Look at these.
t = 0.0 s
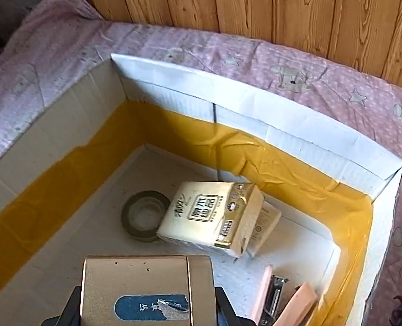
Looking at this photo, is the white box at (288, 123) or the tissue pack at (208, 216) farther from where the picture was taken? The tissue pack
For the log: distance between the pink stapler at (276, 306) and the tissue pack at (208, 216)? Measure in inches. Approximately 3.3 inches
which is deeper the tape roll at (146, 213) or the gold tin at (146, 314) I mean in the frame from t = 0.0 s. The tape roll
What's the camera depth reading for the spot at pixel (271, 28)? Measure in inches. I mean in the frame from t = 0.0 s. Approximately 16.3 inches
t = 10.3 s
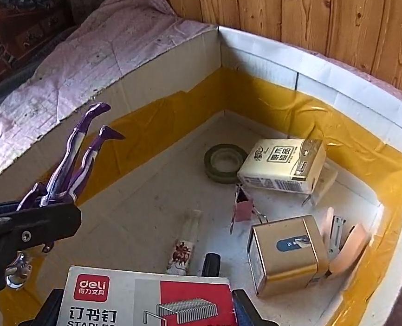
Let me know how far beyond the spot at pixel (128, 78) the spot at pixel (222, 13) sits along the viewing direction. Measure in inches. Approximately 13.2 inches
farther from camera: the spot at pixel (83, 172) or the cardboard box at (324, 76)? The cardboard box at (324, 76)
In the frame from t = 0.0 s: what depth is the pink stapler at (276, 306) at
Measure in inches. Approximately 7.2 inches
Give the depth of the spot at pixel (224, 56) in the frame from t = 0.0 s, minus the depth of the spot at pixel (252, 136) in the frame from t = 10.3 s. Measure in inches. 3.0 inches
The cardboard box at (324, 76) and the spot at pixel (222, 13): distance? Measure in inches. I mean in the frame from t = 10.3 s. Approximately 16.0 inches
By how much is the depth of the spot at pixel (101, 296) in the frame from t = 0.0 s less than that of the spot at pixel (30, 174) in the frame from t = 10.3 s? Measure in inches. 3.5 inches
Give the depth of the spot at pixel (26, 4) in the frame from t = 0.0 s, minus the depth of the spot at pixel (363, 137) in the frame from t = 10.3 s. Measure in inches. 9.5 inches
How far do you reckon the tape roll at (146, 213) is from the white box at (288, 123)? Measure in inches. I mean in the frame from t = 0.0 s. Approximately 5.9 inches
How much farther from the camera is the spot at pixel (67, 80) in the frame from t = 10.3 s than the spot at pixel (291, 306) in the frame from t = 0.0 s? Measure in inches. 11.7 inches
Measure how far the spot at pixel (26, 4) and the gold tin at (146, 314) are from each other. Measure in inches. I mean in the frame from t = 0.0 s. Approximately 26.4 inches
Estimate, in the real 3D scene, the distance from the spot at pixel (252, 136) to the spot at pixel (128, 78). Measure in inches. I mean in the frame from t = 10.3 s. Approximately 6.5 inches
